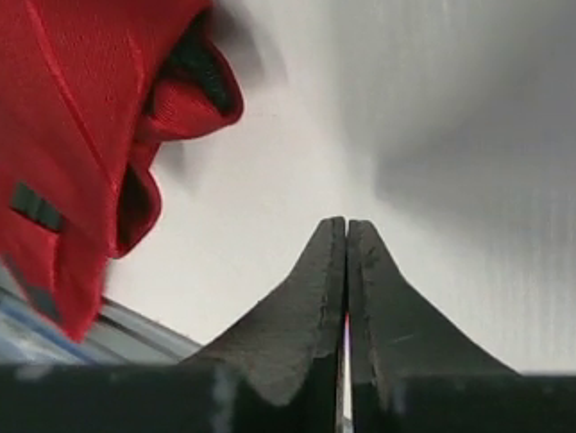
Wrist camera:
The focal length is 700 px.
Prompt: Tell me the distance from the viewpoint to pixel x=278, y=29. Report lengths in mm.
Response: 166

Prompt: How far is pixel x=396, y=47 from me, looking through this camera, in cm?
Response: 14.6

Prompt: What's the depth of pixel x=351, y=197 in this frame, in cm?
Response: 18.3

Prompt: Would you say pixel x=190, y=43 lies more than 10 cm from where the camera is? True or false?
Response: True.

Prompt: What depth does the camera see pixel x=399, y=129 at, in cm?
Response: 15.8

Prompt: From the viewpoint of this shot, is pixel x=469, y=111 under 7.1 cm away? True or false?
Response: False.

